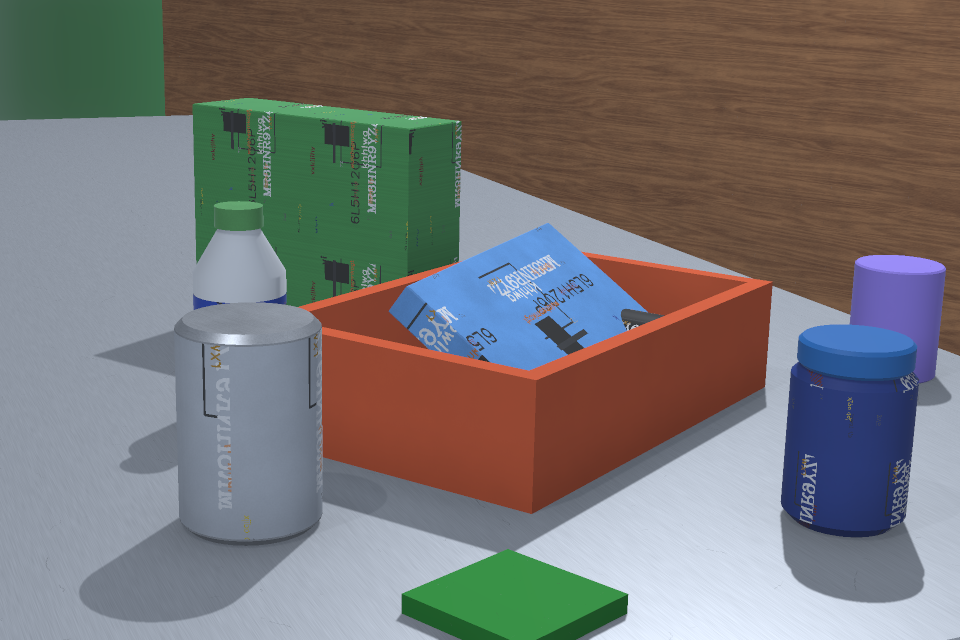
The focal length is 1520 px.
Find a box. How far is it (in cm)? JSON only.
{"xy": [332, 189], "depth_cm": 108.4}
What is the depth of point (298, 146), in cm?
109.5
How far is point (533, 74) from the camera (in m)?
5.041
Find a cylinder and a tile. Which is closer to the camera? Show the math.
Cylinder: at (902, 302), depth ≈ 105.5 cm
Tile: at (514, 601), depth ≈ 68.7 cm
Compare the depths: 68.7 < 105.5
Closer: tile
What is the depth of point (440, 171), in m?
1.072
